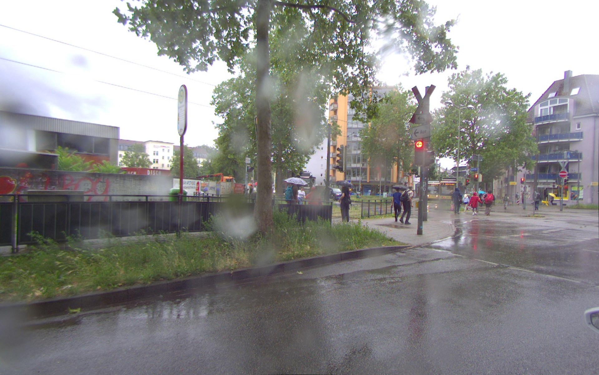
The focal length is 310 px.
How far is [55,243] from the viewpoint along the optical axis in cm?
580

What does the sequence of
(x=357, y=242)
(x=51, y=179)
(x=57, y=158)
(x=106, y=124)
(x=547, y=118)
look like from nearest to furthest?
(x=357, y=242) < (x=51, y=179) < (x=57, y=158) < (x=106, y=124) < (x=547, y=118)

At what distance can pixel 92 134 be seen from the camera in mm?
19922

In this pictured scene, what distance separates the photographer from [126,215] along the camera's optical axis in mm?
6583

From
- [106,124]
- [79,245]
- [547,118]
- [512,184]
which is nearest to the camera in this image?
[79,245]

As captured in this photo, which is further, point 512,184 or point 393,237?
point 512,184

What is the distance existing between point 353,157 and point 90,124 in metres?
53.5

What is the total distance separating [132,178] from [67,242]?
1334 cm

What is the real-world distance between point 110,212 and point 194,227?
186cm

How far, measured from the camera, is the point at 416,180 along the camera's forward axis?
1072cm

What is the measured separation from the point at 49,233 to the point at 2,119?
16764 millimetres

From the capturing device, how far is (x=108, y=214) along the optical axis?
638 centimetres

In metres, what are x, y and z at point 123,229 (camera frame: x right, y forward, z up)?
(-3.81, 6.57, -0.81)

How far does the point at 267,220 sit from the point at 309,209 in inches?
144

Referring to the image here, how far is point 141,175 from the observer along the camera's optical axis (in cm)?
1766

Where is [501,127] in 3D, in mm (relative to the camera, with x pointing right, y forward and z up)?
(22634, 34848, 6726)

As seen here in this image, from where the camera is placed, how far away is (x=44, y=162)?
16.0 m

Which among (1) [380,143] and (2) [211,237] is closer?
(2) [211,237]

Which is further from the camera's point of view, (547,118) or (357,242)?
(547,118)

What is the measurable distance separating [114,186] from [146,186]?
192cm

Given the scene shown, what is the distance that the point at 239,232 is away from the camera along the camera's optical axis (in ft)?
23.7

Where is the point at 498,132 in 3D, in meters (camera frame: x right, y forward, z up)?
(22.03, 34.39, 6.13)

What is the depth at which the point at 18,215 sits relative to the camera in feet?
17.7
